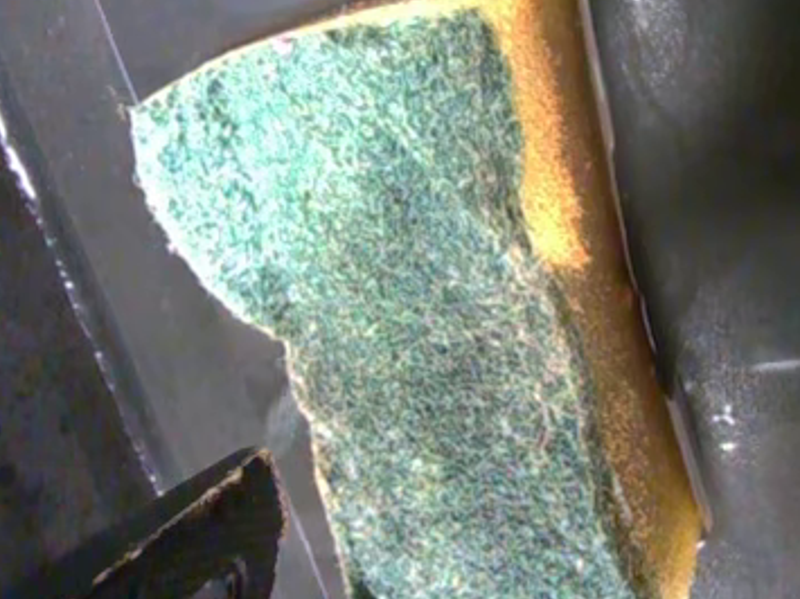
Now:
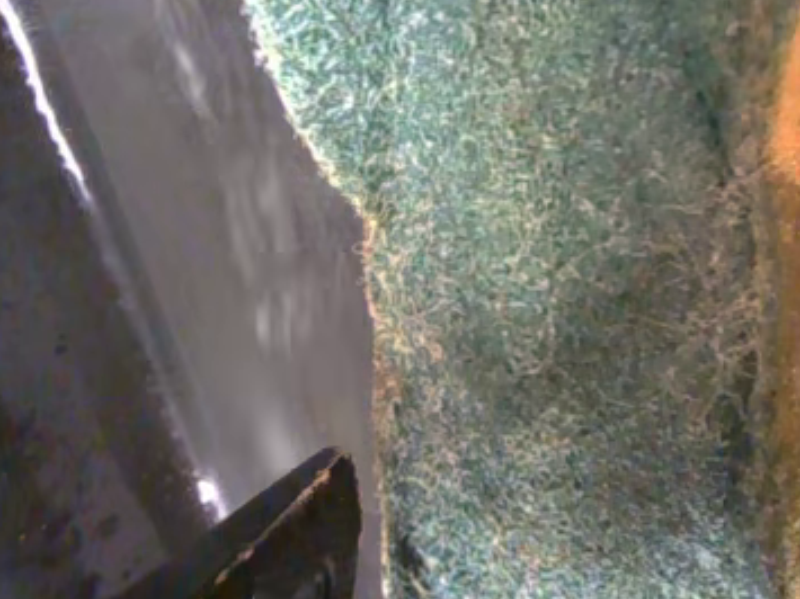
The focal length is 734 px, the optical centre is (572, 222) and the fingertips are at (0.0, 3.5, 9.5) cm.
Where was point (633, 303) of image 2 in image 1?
[464, 375]
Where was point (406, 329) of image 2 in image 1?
[325, 417]
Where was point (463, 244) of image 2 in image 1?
[337, 352]
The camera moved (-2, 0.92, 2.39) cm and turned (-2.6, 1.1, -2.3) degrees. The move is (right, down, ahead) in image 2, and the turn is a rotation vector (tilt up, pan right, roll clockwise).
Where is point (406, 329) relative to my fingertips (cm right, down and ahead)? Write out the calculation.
Same point in image 1: (325, 417)
Lens distortion: small
With the camera's turn undone = (325, 417) rotated by (2.6, -1.1, 2.3) degrees = (305, 373)
Shift in x = 305 - 406 = -101 px
Pixels from centre = 305 - 572 = -267 px
Depth = (focal length · move right - pixels from centre · move ahead) / shift = (734 · (-2) - (-267) · 2.39) / (-101) = (-1468 - (-638.13)) / (-101) = -829.87 / (-101) = 8.2 cm
Right of the camera = (x - centre x) · depth / focal length = (406 - 572) · 8.2 / 734 = -1.9 cm
Down from the camera = (y - centre y) · depth / focal length = (329 - 222) · 8.2 / 734 = 1.2 cm
Offset = (right, down, depth) - fingertips = (-1.9, 1.2, 8.2) - (0.0, 3.5, 9.5) = (-1.9, -2.3, -1.3) cm
Between the fingers? no
